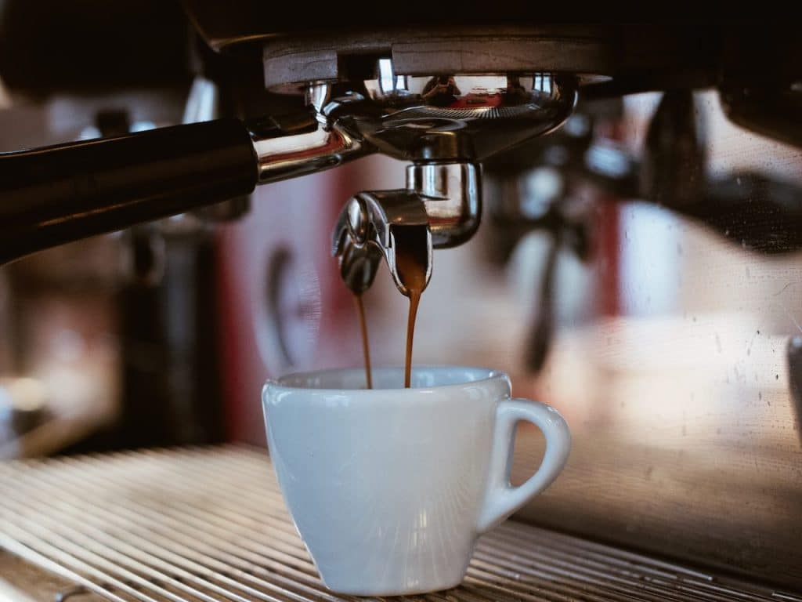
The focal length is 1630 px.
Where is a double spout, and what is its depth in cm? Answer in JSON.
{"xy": [407, 223], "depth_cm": 40.9}
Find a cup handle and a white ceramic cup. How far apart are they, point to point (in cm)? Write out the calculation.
Cup handle: at (503, 458), depth ≈ 42.6 cm
White ceramic cup: at (402, 470), depth ≈ 41.3 cm
Offset across the image ≈ 2.7 cm
Depth offset = 42.6 - 41.3 = 1.3 cm
Distance = √(offset across the image² + depth offset²) = √(2.7² + 1.3²) = 3.0 cm
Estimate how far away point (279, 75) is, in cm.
41.9
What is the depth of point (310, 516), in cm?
42.7
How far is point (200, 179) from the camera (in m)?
0.398
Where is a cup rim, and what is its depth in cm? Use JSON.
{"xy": [395, 390], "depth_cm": 41.1}
